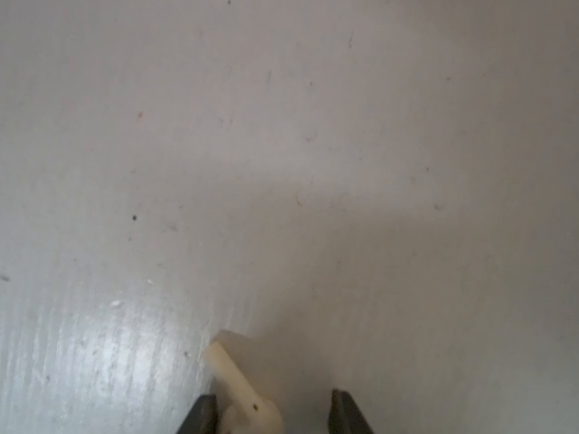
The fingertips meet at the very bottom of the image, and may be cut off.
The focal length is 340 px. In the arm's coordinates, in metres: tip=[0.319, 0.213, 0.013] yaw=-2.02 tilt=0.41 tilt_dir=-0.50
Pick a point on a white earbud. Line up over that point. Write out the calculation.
White earbud: pixel (250, 424)
Where the gripper would land: (270, 411)
Offset right in the image ≈ -0.005 m
Offset up in the image ≈ -0.003 m
Image right, in the arm's axes = (cos(yaw), sin(yaw)) = (cos(-2.02), sin(-2.02)) = (-0.434, -0.901)
Image up, in the arm's axes = (-sin(yaw), cos(yaw)) = (0.901, -0.434)
Move = offset right * image right + offset up * image up = -0.005 * (-0.434, -0.901) + (-0.003) * (0.901, -0.434) = (-0.001, 0.006) m
Target = tip + move = (0.319, 0.213) + (-0.001, 0.006) = (0.318, 0.219) m
Length of the move = sqrt((-0.001)^2 + 0.006^2) = 0.006 m
Lined up before moving (within 0.02 m)? 0.006 < 0.02, so yes
